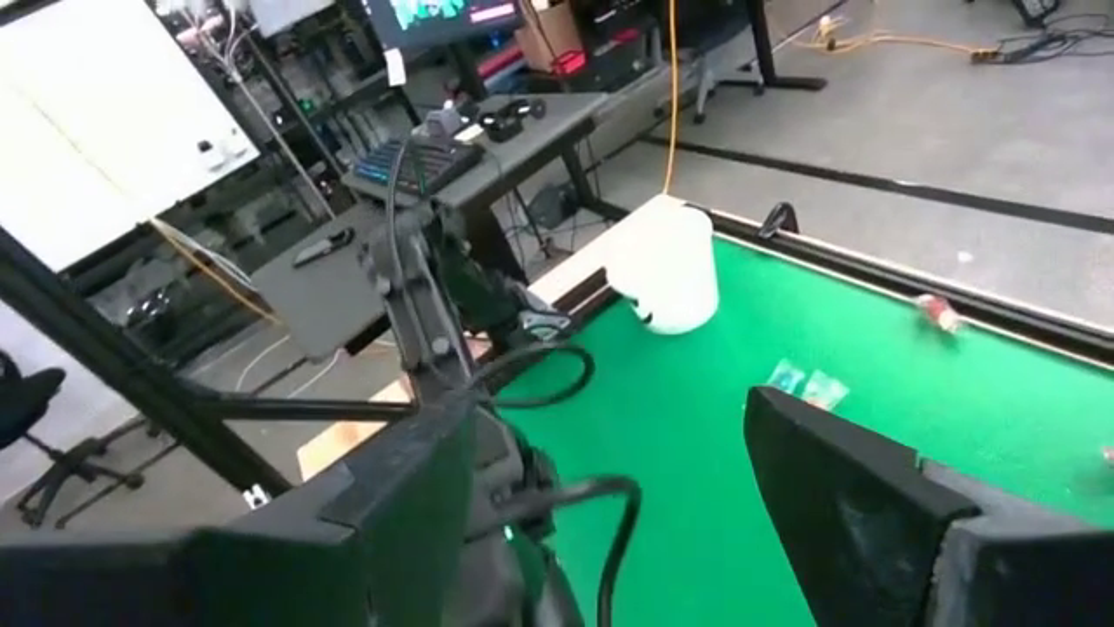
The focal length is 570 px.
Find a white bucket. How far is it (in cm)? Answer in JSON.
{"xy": [658, 267], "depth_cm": 70.9}
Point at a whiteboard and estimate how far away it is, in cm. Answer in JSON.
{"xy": [94, 63], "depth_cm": 250.3}
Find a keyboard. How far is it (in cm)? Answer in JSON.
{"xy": [439, 157], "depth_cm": 119.2}
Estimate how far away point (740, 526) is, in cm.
52.7
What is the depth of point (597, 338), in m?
0.821
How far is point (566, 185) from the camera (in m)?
3.139
